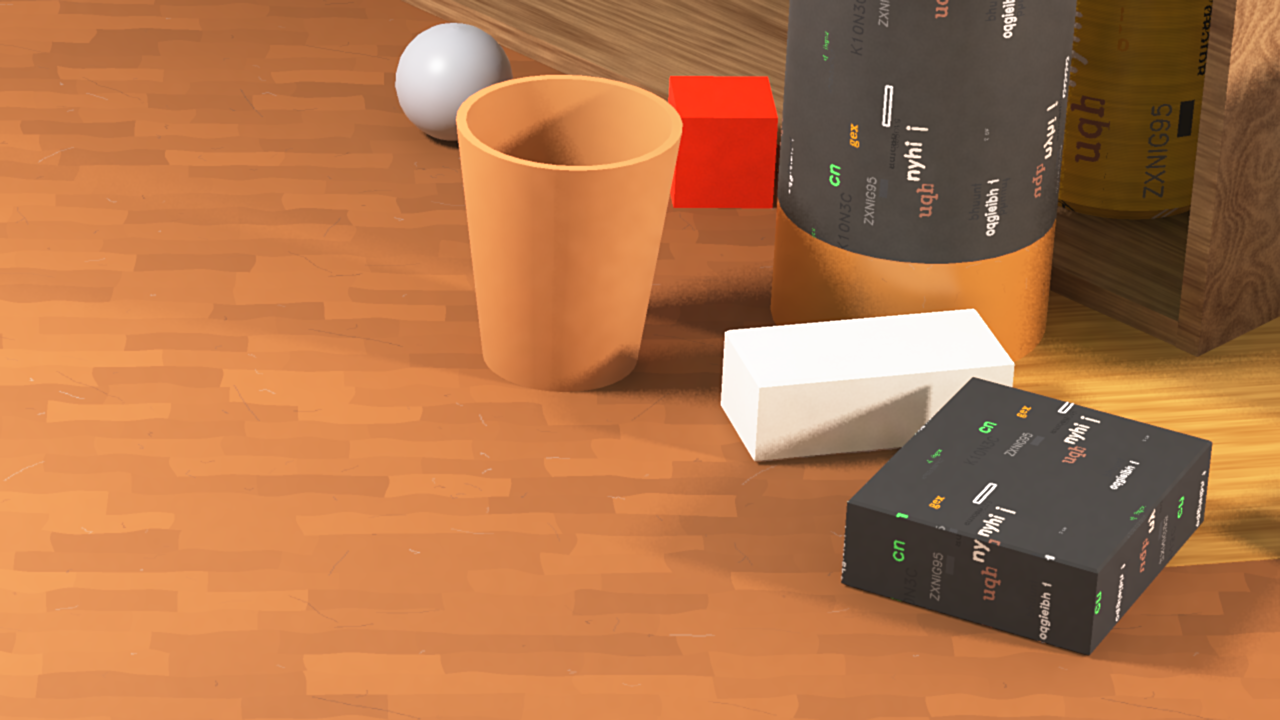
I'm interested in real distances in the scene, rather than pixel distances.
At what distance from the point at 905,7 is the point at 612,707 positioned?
25.0 centimetres

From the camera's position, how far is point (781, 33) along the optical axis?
5.513ft

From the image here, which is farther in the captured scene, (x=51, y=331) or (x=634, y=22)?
(x=634, y=22)

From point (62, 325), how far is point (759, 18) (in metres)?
0.33

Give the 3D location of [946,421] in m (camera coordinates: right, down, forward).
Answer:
(0.090, 0.018, 1.387)

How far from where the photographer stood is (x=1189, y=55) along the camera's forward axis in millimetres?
1528

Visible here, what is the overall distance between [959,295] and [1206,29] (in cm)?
13.8

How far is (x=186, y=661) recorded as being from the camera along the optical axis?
130.5 centimetres

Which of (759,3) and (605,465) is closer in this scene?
(605,465)

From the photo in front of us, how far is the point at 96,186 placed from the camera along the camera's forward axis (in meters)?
1.57

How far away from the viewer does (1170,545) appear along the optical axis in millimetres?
1372

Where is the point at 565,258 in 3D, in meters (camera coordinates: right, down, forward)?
(-0.022, -0.031, 1.425)

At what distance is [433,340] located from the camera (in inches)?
58.27

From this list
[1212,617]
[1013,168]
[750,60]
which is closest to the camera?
[1212,617]

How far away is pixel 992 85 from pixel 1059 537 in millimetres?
166

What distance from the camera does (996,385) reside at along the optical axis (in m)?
1.41

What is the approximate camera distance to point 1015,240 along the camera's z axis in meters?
1.46
